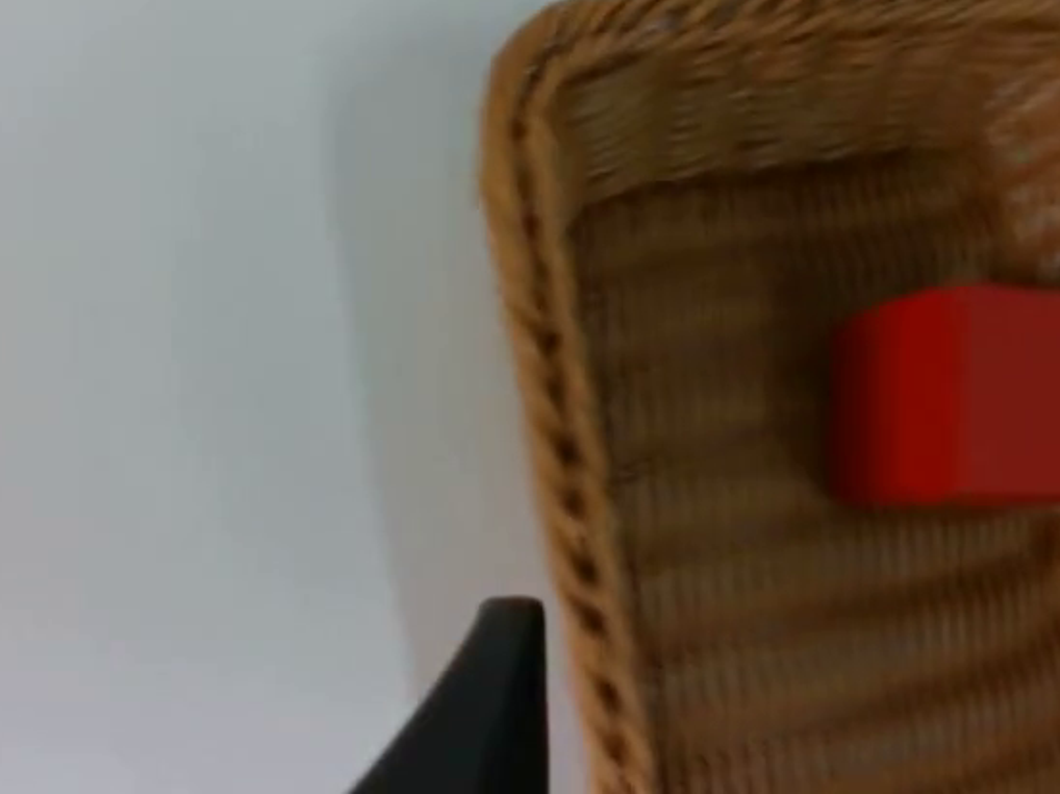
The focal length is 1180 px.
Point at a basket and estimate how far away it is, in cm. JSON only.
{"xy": [822, 448], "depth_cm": 31.4}
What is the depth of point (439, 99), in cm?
30.9
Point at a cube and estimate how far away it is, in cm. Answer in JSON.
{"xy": [976, 395], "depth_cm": 26.9}
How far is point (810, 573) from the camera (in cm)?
30.7
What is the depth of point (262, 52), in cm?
29.7
